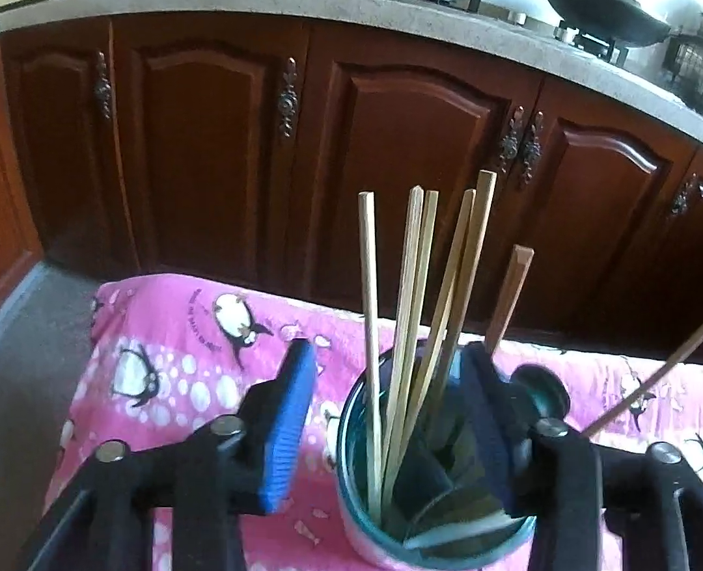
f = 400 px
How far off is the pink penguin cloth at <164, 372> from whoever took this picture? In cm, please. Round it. 30 centimeters
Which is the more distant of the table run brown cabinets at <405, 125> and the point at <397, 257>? The point at <397, 257>
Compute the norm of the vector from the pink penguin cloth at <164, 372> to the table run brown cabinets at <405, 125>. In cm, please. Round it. 54 centimeters
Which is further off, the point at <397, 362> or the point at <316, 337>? The point at <316, 337>
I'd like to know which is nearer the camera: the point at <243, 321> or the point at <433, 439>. The point at <433, 439>
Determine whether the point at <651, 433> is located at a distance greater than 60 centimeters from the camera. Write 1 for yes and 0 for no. 0
